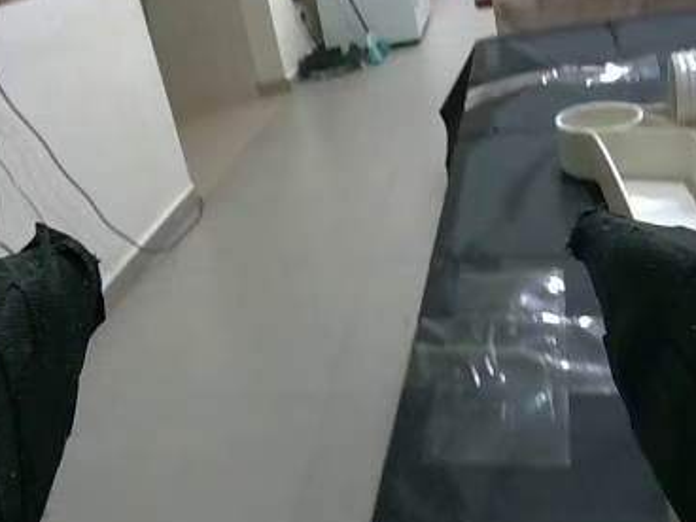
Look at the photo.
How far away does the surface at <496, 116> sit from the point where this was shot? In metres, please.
About 0.629 metres.
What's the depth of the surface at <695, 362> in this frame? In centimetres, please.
Roughly 8.1 centimetres from the viewpoint.
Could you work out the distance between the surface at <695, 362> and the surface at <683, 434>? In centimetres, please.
Around 0.8 centimetres, point to point.
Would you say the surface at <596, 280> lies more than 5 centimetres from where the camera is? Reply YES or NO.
YES
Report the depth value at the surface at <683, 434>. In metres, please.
About 0.084 metres from the camera.
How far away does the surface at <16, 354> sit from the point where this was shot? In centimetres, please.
It's 7.6 centimetres away.
